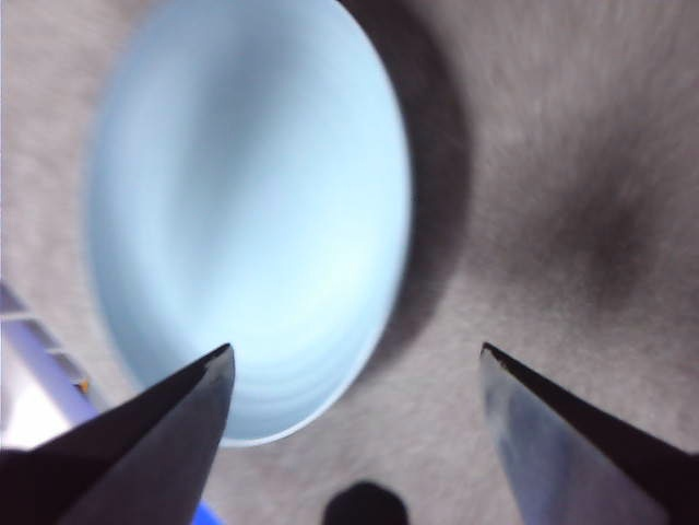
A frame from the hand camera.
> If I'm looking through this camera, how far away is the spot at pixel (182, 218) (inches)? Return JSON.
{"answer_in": 10.5}
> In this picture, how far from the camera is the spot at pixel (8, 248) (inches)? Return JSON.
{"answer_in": 15.8}
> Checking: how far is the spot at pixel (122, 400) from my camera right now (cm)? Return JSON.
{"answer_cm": 31.1}
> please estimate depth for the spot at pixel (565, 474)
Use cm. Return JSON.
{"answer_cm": 9.1}
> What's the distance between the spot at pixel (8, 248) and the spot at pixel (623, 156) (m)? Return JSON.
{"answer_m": 0.444}
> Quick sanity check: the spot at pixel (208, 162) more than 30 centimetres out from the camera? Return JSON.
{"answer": false}
